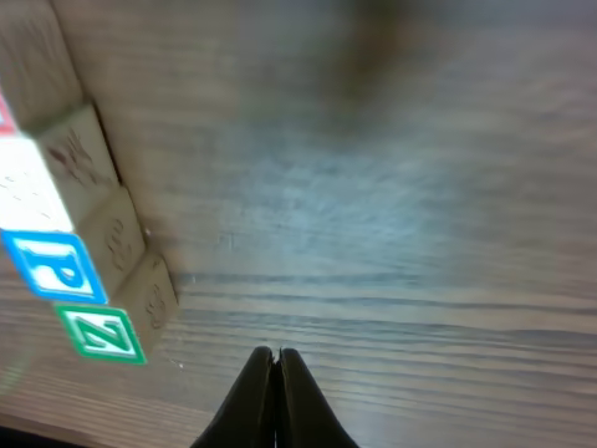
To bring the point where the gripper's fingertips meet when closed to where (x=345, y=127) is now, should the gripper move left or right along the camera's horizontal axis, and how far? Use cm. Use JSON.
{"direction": "right", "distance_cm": 1.9}

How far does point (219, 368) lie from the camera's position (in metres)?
0.19

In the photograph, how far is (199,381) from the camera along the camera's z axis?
8.03 inches

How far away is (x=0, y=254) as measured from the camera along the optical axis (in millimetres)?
173

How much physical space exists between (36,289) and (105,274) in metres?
0.03

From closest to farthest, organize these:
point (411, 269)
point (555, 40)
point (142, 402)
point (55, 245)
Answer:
point (555, 40), point (55, 245), point (411, 269), point (142, 402)

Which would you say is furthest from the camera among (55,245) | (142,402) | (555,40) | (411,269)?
(142,402)

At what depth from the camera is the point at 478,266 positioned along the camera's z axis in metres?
0.14

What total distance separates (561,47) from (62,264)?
0.487 feet

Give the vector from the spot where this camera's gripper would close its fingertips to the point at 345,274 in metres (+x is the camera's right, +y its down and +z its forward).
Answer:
(0.023, -0.016, 0.052)

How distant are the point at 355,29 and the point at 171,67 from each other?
2.05 inches

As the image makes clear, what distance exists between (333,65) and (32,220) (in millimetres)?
97

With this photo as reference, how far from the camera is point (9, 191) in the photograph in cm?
10.9

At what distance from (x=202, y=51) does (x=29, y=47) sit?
4.5cm

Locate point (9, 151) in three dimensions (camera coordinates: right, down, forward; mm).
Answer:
(-76, -19, 101)

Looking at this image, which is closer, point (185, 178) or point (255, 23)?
point (255, 23)

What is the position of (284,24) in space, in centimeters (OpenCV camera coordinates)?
(-0.4, -5.1, 10.2)

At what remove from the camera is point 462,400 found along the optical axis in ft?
0.58

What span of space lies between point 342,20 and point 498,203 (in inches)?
2.69

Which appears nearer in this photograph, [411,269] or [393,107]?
[393,107]

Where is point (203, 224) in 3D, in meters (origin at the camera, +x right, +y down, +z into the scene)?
(-0.034, 0.000, 0.144)

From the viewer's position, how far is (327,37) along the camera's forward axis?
10.2cm

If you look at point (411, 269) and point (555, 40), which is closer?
point (555, 40)

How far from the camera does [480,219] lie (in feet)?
0.41

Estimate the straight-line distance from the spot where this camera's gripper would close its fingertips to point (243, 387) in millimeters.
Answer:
23

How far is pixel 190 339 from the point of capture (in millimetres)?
185

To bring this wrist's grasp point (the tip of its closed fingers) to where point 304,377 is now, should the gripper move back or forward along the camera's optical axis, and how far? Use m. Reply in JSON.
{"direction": "back", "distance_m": 0.018}
